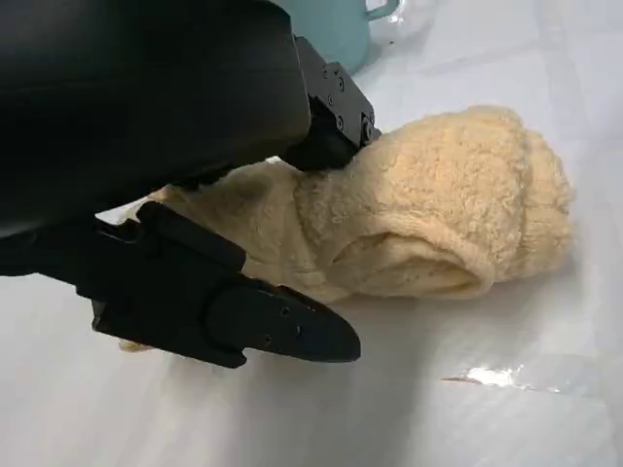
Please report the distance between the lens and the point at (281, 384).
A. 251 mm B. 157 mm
B
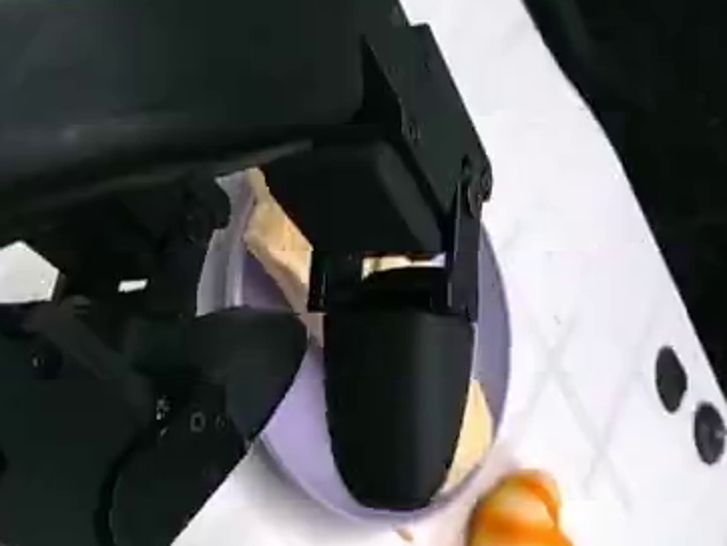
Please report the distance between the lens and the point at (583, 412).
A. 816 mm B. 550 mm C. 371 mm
B
